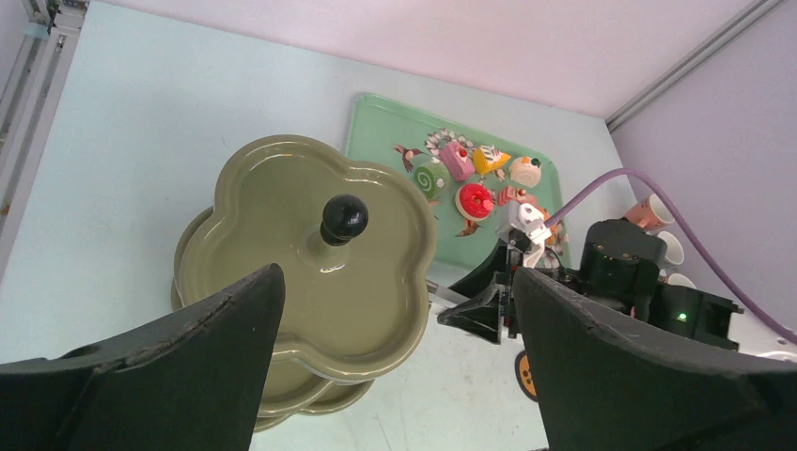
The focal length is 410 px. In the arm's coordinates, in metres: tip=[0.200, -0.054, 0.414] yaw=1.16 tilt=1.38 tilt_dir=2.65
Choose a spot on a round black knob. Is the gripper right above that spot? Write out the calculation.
Round black knob: at (344, 220)
Spot straight below the gripper: (316, 348)
Error right in the picture: about 0.000 m
Error up in the picture: about 0.068 m
Picture right, in the arm's axes = (cos(yaw), sin(yaw)) = (cos(1.16), sin(1.16)) = (0.399, 0.917)
Picture up, in the arm's axes = (-sin(yaw), cos(yaw)) = (-0.917, 0.399)
Move = error right * picture right + error up * picture up = 0.000 * (0.399, 0.917) + 0.068 * (-0.917, 0.399) = (-0.062, 0.027) m
Target = tip + move = (0.200, -0.054) + (-0.062, 0.027) = (0.138, -0.027) m
Distance to move = sqrt((-0.062)^2 + 0.027^2) = 0.068 m
Lined up (within 0.02 m)? 0.068 >= 0.02, so no
